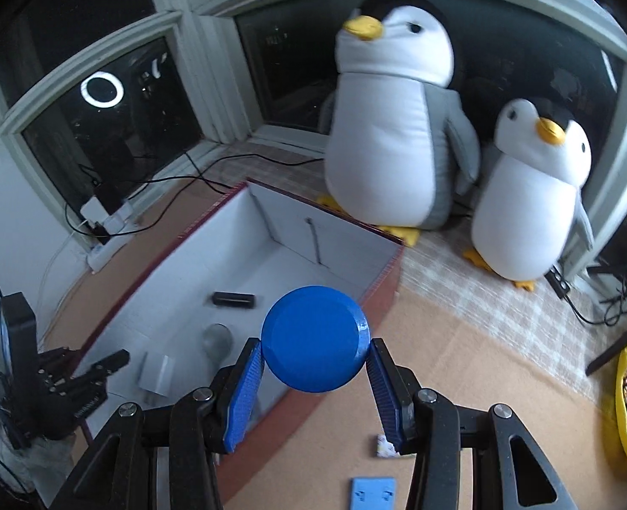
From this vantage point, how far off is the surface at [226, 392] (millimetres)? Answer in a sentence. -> From the viewpoint of this photo, the surface at [226, 392] is 74 millimetres away.
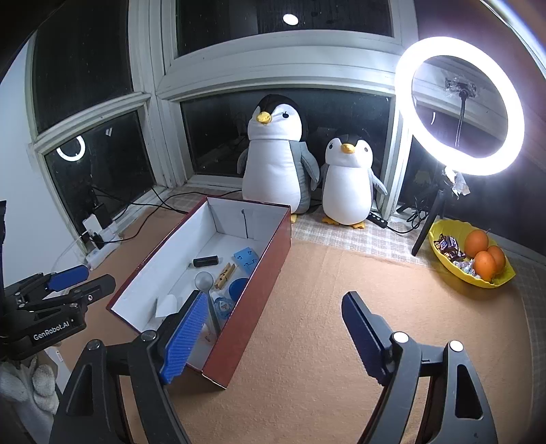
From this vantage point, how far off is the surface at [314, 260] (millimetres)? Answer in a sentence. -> From the viewpoint of this photo, the surface at [314, 260] is 415 millimetres away.
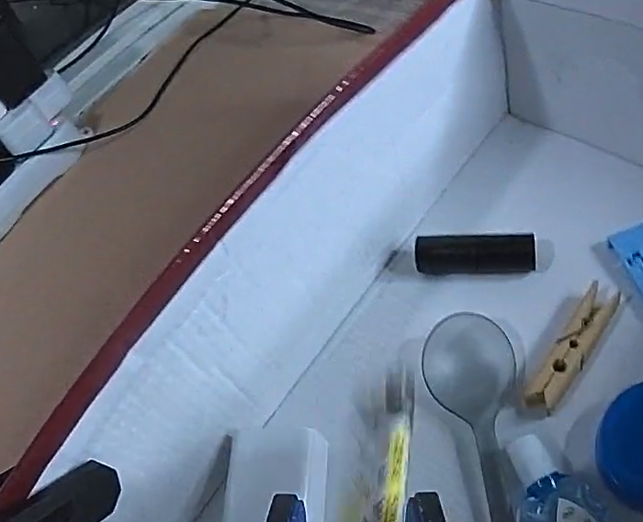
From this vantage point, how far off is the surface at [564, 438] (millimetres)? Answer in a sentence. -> From the viewpoint of this photo, the surface at [564, 438] is 190 millimetres away.
